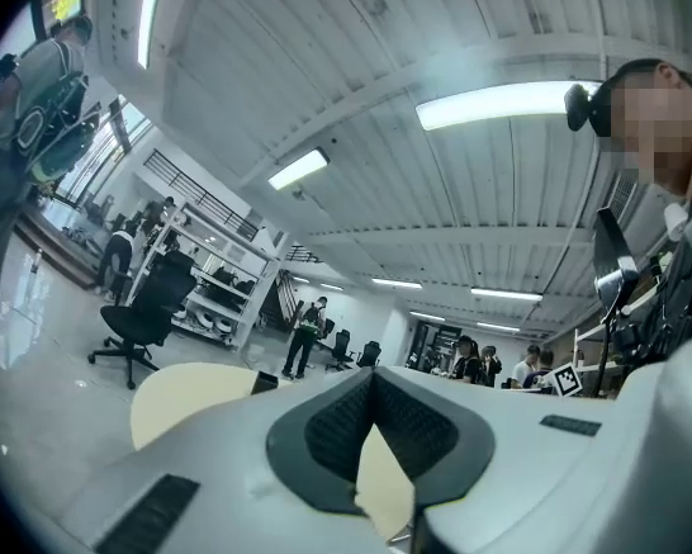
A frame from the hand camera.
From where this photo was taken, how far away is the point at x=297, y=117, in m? 1.679
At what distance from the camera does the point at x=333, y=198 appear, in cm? 284.7
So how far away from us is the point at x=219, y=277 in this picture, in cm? 681.0
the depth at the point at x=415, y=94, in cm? 108.4
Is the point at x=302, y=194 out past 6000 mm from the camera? no
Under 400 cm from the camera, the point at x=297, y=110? yes
